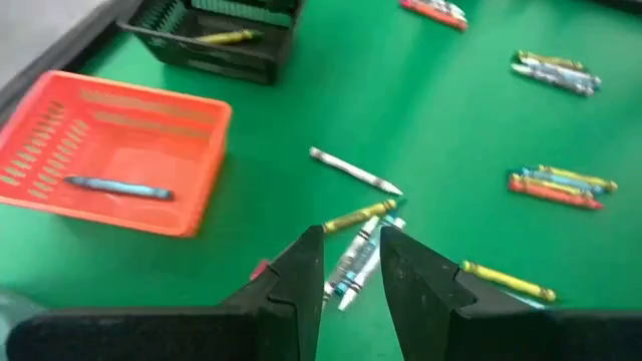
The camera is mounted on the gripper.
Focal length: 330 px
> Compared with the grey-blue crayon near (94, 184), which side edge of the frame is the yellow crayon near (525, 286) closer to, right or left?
right
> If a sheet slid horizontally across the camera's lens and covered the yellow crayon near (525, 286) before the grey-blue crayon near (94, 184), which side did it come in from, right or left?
right
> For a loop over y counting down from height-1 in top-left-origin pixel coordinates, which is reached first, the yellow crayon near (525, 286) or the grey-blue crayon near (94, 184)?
the yellow crayon
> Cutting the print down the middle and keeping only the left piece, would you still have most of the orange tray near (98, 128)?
yes
